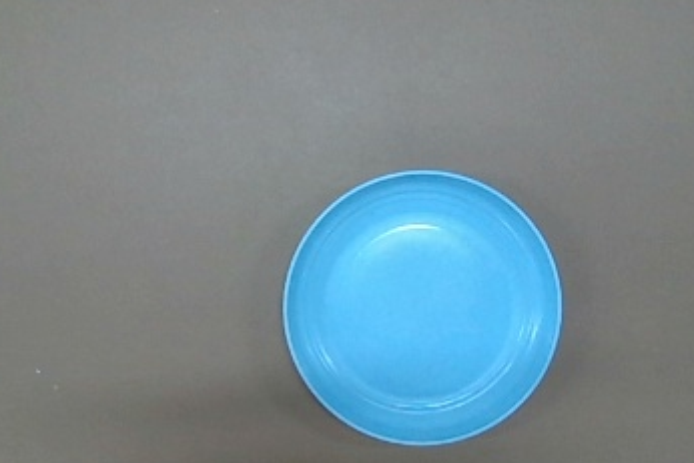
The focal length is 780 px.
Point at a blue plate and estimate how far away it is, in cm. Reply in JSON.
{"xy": [422, 303], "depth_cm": 57.0}
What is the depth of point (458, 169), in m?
0.571
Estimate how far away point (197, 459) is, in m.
0.587
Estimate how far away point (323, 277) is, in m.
0.566
